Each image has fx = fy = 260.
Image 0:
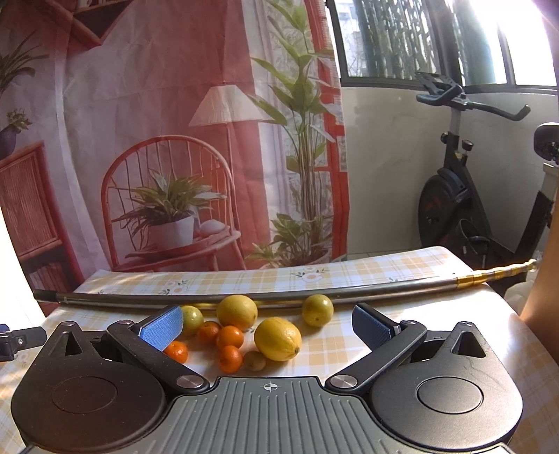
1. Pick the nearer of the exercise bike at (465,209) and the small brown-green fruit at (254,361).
The small brown-green fruit.
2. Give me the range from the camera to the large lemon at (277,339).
Around 29.7cm.
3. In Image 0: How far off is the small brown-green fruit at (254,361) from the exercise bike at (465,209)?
Around 104.5cm.
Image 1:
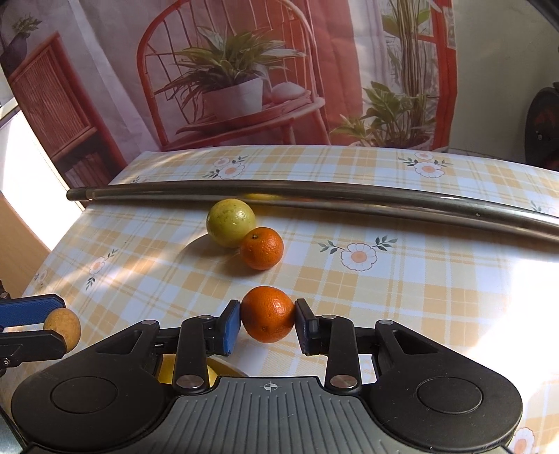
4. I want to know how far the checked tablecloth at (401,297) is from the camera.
Around 17.9cm.
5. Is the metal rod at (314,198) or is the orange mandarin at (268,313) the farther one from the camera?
The metal rod.
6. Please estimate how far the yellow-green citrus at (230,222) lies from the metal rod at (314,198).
Around 8.4cm.
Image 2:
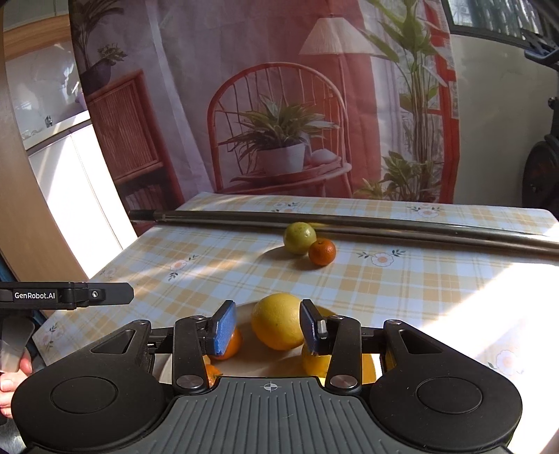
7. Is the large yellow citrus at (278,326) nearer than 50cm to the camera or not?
Yes.
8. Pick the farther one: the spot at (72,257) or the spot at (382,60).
The spot at (72,257).
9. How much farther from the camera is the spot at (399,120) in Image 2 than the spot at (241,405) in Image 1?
65.7cm.
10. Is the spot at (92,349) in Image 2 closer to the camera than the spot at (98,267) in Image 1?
Yes.
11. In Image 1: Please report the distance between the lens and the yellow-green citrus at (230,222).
Around 23.4cm.
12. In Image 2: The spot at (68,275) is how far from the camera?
Around 96.4cm.
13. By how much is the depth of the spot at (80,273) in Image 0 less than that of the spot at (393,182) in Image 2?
19.7cm.
